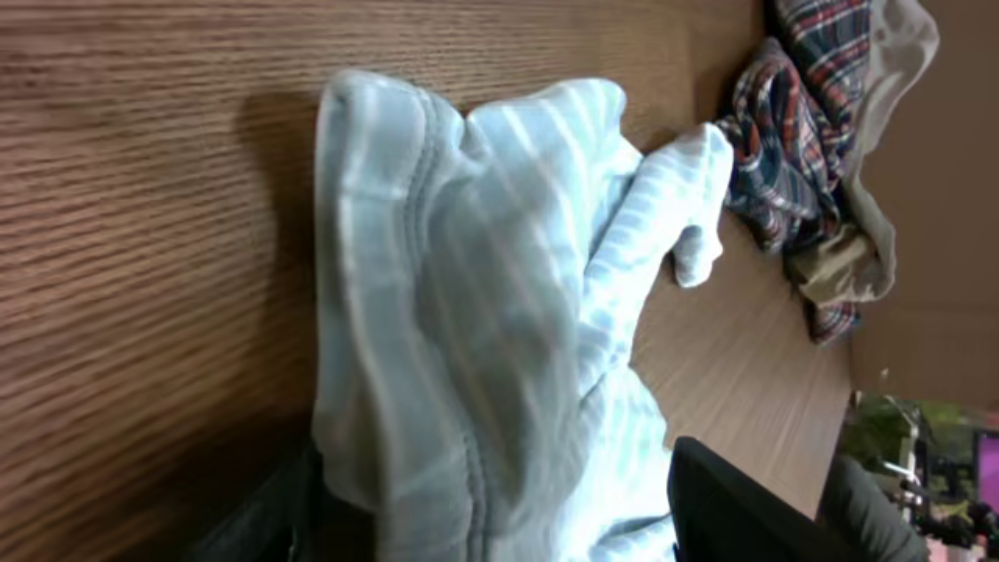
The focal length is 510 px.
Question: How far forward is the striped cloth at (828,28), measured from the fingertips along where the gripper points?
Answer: 325mm forward.

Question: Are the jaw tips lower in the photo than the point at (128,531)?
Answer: No.

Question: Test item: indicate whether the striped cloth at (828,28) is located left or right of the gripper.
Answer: That's right.

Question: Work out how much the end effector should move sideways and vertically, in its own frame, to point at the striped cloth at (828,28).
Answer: Go 230mm right and 77mm up.

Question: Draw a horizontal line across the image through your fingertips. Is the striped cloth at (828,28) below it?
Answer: No.

